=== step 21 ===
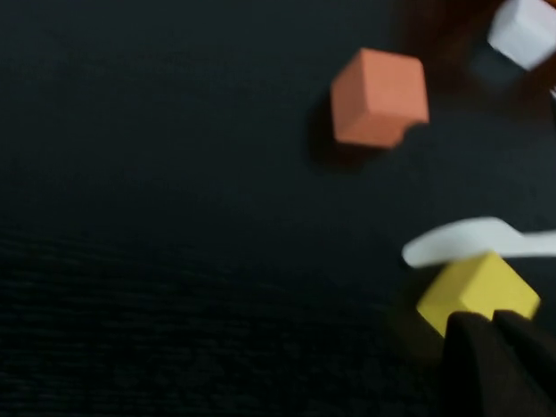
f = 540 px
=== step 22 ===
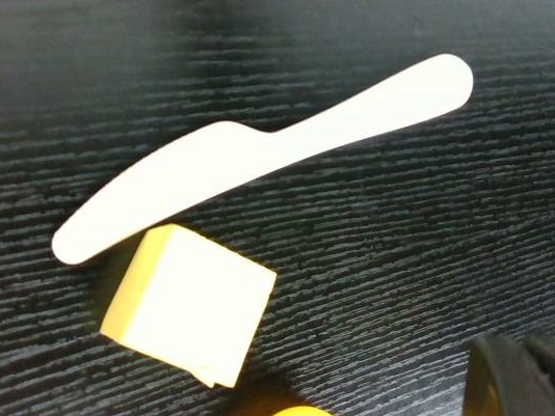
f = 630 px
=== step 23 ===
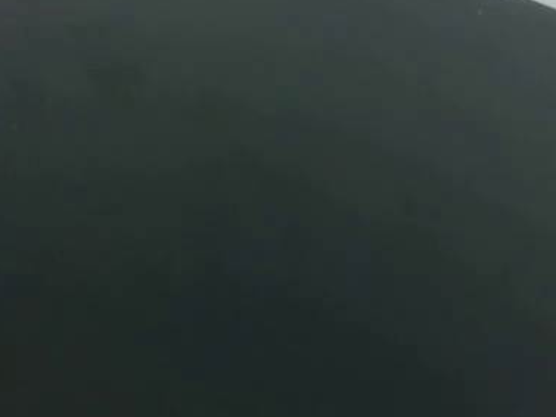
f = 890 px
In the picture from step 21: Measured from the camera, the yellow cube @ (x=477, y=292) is 9.9 in away.
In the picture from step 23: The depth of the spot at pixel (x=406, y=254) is 13.2 in.
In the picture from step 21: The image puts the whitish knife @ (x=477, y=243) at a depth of 11.8 in.
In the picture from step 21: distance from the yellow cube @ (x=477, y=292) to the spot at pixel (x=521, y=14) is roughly 8.3 in
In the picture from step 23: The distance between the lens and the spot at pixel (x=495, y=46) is 19.8 in.
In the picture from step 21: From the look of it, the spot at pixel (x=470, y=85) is 14.2 in from the camera.
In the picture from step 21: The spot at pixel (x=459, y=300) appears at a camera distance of 9.8 in.
